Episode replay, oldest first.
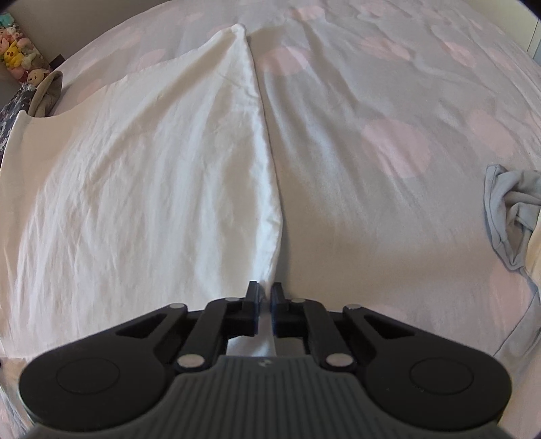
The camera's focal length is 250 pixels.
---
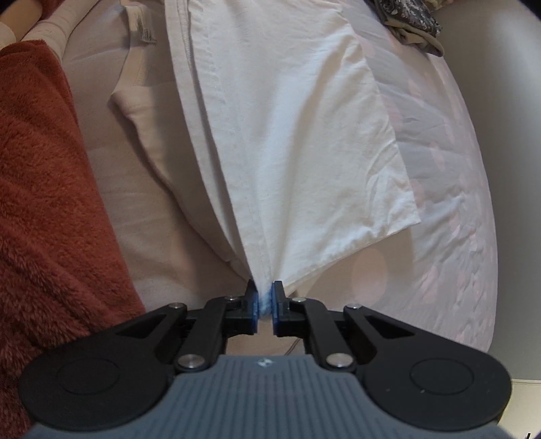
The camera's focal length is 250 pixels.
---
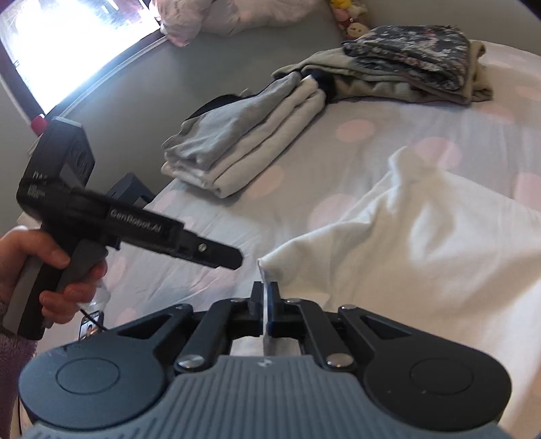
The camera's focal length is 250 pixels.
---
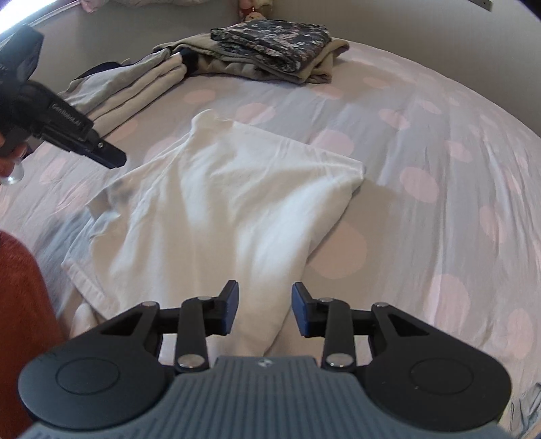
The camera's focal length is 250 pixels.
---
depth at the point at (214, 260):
10.0 inches
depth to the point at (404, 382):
1.8 inches
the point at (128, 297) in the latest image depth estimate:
9.0 inches
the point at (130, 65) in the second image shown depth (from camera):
6.6 inches
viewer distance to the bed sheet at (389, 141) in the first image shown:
8.4 inches
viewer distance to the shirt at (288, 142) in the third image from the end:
7.7 inches
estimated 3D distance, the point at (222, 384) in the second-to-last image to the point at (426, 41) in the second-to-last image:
23.2 inches
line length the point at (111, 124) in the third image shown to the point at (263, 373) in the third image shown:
53.6 inches
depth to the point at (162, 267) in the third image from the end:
6.8 inches
